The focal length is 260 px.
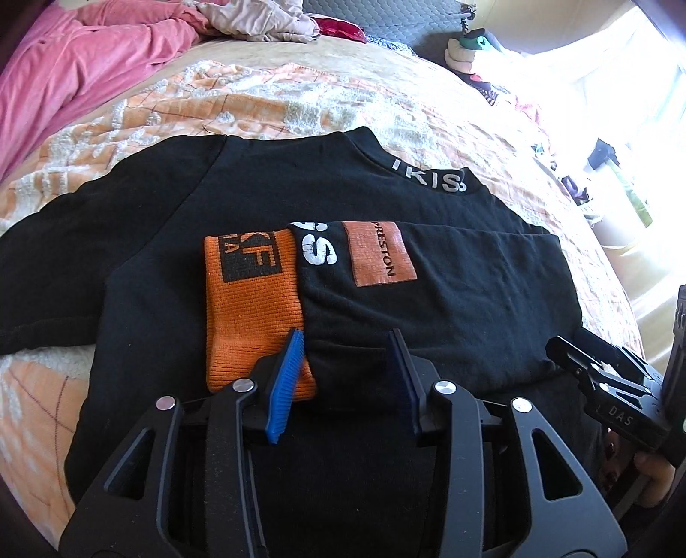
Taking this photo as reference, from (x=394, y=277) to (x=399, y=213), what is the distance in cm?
5.8

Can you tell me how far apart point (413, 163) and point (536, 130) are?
5.361 ft

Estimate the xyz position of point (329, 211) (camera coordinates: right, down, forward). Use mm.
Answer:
(-8, -41, 171)

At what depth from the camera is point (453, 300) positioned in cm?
16.1

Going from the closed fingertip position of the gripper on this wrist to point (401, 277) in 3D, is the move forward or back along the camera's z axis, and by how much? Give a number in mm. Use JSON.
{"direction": "forward", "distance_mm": 29}

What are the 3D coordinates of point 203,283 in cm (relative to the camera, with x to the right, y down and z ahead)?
(-7.0, 0.5, 12.0)

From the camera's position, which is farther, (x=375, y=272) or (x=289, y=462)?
(x=375, y=272)

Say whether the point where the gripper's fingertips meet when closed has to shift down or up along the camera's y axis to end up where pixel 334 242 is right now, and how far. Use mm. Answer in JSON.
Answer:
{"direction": "up", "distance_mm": 53}

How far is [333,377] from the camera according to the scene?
0.360 feet

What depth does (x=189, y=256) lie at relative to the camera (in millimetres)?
125

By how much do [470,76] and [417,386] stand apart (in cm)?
173.3

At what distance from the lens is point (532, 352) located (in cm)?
15.9

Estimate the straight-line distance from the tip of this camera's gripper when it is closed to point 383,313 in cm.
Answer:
2.9

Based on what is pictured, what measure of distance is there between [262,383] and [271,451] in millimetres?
38

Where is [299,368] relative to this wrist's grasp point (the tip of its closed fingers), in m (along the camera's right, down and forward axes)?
(-0.018, 0.005, -0.026)

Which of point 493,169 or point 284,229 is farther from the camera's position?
point 493,169

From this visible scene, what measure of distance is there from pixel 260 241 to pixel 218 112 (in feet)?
0.678

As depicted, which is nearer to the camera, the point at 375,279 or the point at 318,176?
the point at 375,279

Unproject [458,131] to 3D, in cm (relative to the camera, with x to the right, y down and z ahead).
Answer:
(22.2, -27.2, 41.7)

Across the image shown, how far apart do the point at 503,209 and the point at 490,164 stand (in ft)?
0.506

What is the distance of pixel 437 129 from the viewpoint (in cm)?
37.3

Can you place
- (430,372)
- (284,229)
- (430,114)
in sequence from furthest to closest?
(430,114) > (284,229) > (430,372)

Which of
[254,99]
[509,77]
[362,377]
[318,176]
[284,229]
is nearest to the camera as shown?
[362,377]

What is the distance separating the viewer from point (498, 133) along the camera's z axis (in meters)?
0.541

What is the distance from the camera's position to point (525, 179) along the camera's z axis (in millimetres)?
385

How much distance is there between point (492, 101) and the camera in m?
1.077

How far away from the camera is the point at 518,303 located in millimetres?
182
